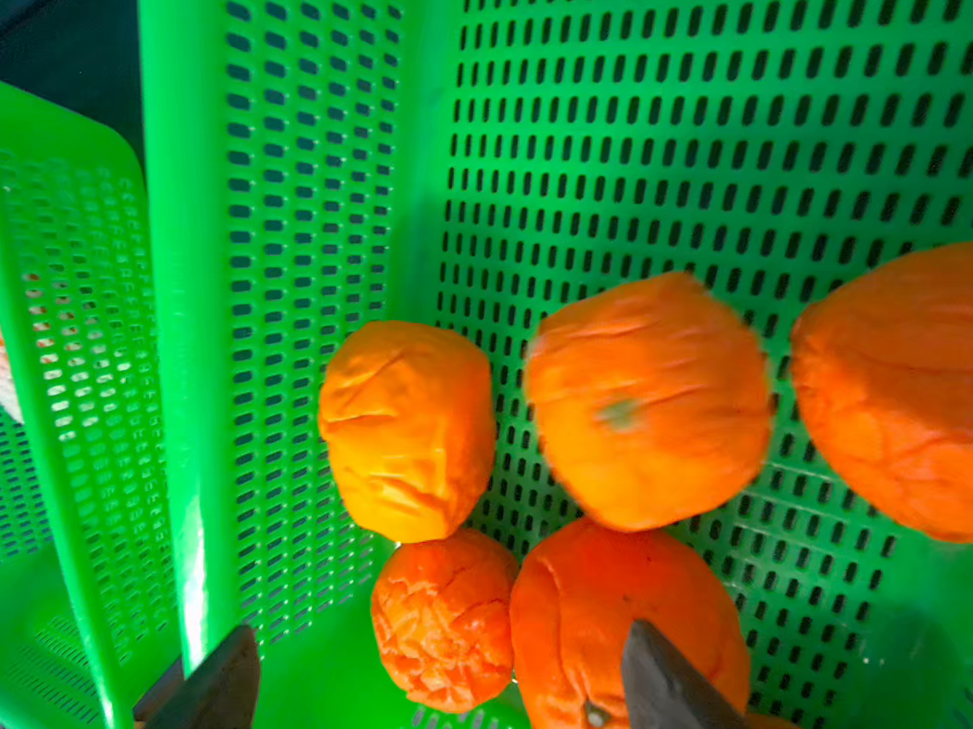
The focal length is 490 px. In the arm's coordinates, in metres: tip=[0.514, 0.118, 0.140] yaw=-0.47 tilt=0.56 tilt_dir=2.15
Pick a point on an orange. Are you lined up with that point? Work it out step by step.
Orange: at (960, 360)
Spot straight below the gripper: (573, 465)
Offset right in the image ≈ 0.086 m
Offset up in the image ≈ 0.053 m
Image right, in the arm's axes = (cos(yaw), sin(yaw)) = (cos(-0.47), sin(-0.47)) = (0.892, -0.453)
Image up, in the arm's axes = (-sin(yaw), cos(yaw)) = (0.453, 0.892)
Move = offset right * image right + offset up * image up = 0.086 * (0.892, -0.453) + 0.053 * (0.453, 0.892) = (0.101, 0.008) m
New position = tip + move = (0.514, 0.118) + (0.101, 0.008) = (0.615, 0.126) m
Length of the move = sqrt(0.101^2 + 0.008^2) = 0.101 m
Lined up (within 0.02 m)? 0.101 >= 0.02, so no
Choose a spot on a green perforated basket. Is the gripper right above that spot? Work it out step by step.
Green perforated basket: at (455, 148)
Spot straight below the gripper: (573, 465)
Offset right in the image ≈ -0.054 m
Offset up in the image ≈ 0.115 m
Image right, in the arm's axes = (cos(yaw), sin(yaw)) = (cos(-0.47), sin(-0.47)) = (0.892, -0.453)
Image up, in the arm's axes = (-sin(yaw), cos(yaw)) = (0.453, 0.892)
Move = offset right * image right + offset up * image up = -0.054 * (0.892, -0.453) + 0.115 * (0.453, 0.892) = (0.004, 0.127) m
New position = tip + move = (0.514, 0.118) + (0.004, 0.127) = (0.518, 0.245) m
Length of the move = sqrt(0.004^2 + 0.127^2) = 0.127 m
Lined up (within 0.02 m)? 0.127 >= 0.02, so no
